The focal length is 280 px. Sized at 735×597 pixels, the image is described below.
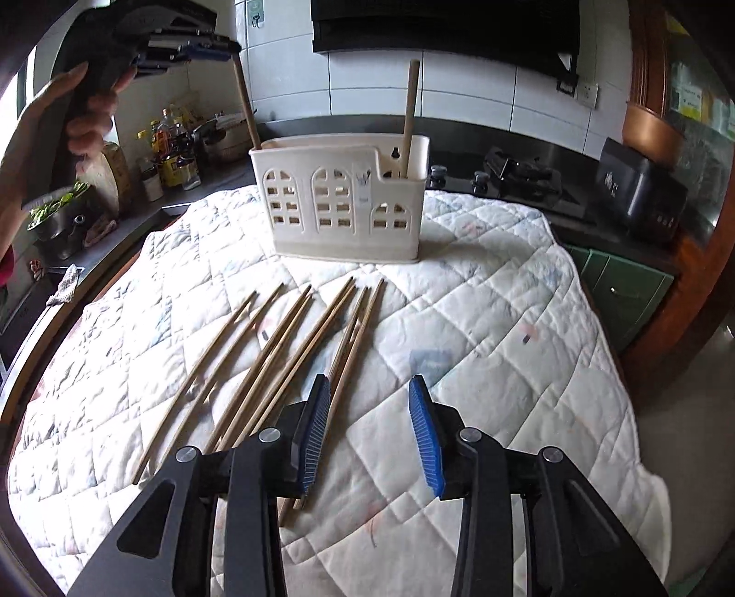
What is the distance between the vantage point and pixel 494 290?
307 mm

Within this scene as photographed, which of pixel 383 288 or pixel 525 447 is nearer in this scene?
pixel 525 447

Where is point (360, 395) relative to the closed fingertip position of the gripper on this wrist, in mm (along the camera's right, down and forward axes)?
(-6, 29, 89)

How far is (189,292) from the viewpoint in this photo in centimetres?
31.1

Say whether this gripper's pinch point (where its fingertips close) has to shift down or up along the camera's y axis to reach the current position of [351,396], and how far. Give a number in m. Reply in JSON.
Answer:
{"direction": "down", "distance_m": 0.030}

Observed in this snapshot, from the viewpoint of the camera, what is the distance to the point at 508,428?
19.0 cm

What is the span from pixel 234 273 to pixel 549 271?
420 millimetres

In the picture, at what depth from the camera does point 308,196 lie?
287 mm

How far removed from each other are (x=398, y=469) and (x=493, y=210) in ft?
1.48

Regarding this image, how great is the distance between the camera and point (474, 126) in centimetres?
78.5

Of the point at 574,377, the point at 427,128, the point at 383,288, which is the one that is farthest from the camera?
the point at 427,128

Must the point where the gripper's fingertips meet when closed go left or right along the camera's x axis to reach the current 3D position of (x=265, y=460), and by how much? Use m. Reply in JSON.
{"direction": "left", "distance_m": 0.029}

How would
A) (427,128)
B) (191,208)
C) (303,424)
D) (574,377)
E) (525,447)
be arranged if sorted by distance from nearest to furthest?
(303,424) → (525,447) → (574,377) → (191,208) → (427,128)

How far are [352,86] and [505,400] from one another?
1.06 m

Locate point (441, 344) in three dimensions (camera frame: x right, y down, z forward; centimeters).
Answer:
(6.8, 2.9, 25.1)

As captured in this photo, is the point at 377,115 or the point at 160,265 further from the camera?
the point at 377,115

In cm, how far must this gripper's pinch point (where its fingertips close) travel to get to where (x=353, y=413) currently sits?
8.9

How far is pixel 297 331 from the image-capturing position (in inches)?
10.39

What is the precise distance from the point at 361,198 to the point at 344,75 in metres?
0.87

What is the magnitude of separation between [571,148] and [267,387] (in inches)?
48.47

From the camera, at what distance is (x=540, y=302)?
288mm

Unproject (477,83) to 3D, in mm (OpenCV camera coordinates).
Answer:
(383, -793, 681)

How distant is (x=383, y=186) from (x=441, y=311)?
0.14 m

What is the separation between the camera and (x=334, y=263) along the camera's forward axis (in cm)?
34.1

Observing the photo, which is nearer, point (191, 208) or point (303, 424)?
point (303, 424)

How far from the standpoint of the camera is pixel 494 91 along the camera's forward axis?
685 mm

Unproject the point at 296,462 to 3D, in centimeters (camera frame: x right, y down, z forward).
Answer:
(-1.9, 4.1, 6.8)
